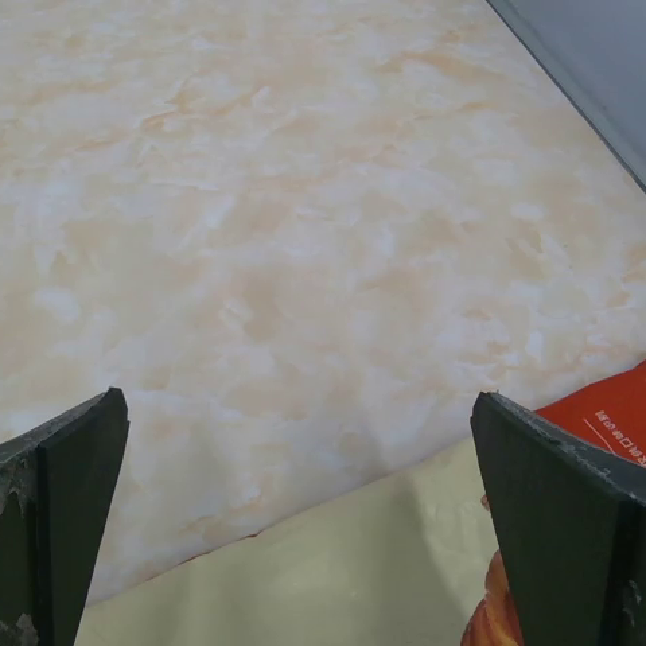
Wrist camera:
Euclidean distance to the beige packet near (323,565) from fingertips - 6.6 cm.
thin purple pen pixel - Not in the image.
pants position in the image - Pants not found.
